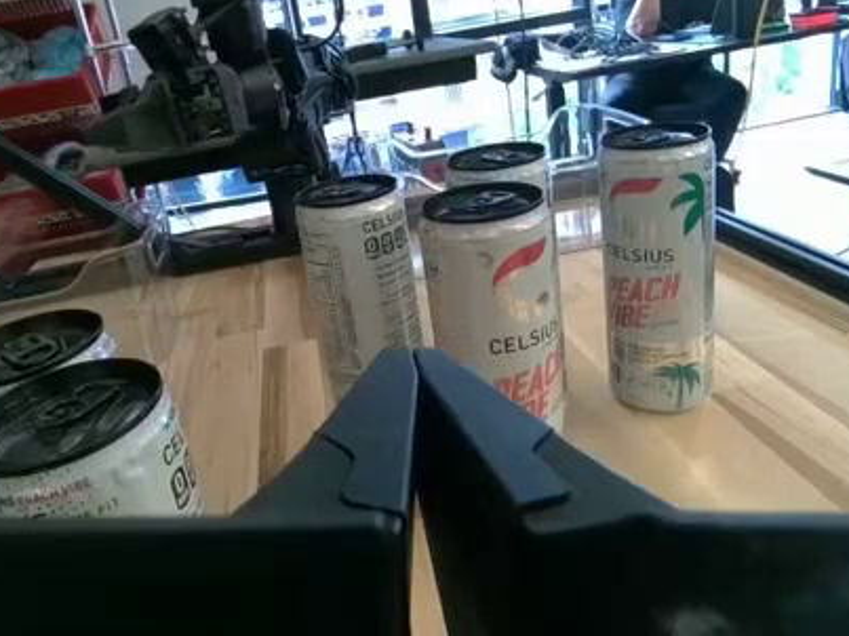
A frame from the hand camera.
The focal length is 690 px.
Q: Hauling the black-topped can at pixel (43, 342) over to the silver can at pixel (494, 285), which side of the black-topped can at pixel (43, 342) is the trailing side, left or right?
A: Left.
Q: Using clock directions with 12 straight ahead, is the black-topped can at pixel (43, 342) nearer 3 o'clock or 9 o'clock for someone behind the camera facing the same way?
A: 9 o'clock.
